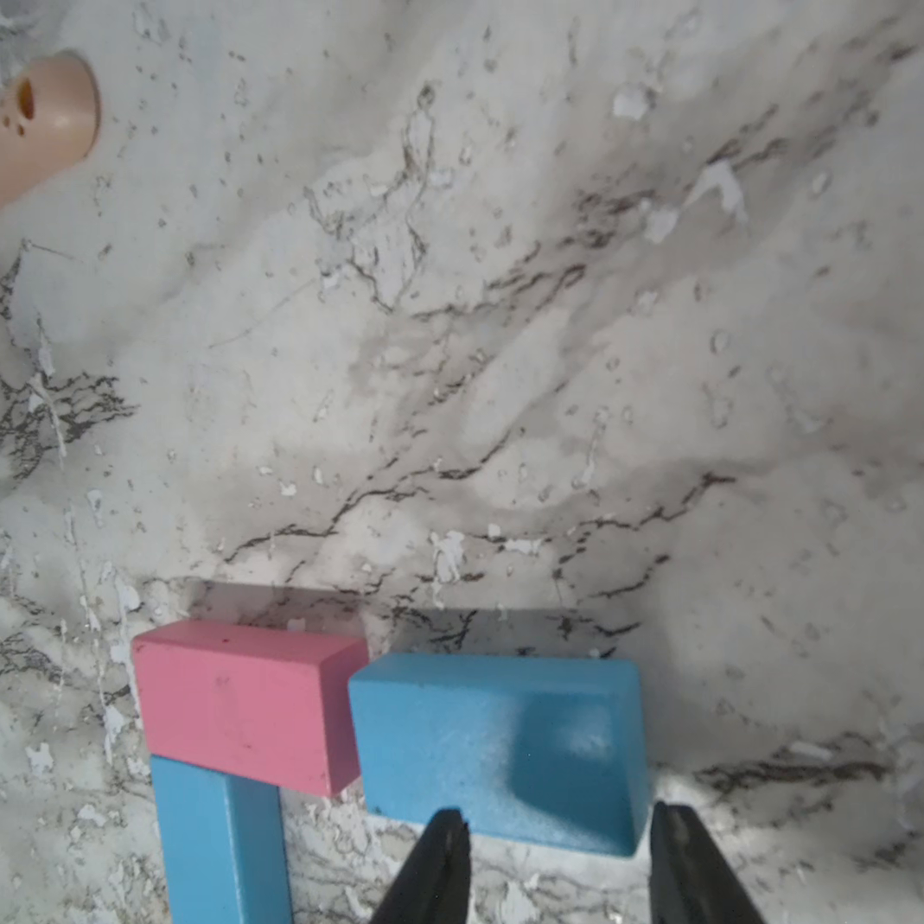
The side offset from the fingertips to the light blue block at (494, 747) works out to 10 mm to the left.
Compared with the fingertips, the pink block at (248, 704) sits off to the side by 67 mm to the left.
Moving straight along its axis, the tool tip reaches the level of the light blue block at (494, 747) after 13 mm.
